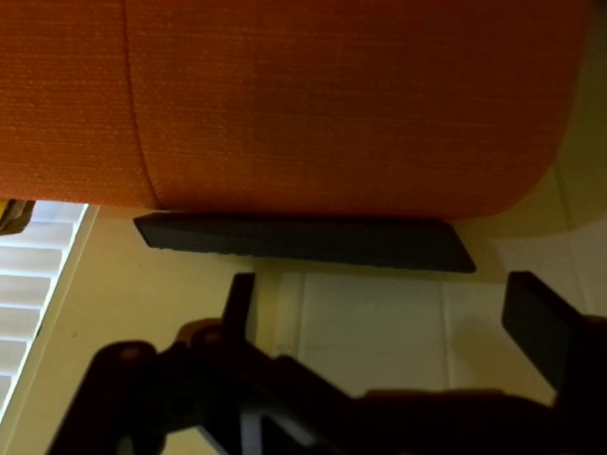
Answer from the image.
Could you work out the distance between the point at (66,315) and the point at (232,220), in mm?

120

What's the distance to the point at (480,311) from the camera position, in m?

0.265

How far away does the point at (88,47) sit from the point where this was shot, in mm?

202

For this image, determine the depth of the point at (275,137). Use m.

0.215

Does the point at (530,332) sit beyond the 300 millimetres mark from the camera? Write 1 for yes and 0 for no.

0

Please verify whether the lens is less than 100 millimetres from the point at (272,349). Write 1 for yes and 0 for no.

0

